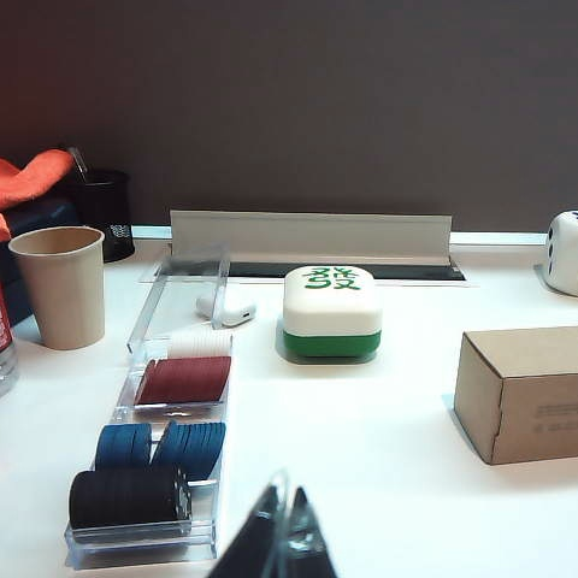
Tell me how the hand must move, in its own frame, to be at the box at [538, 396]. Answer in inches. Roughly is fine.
5 inches right, 6 inches down and 8 inches forward
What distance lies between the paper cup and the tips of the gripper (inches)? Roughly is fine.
~17 inches
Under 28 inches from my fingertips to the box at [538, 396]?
yes
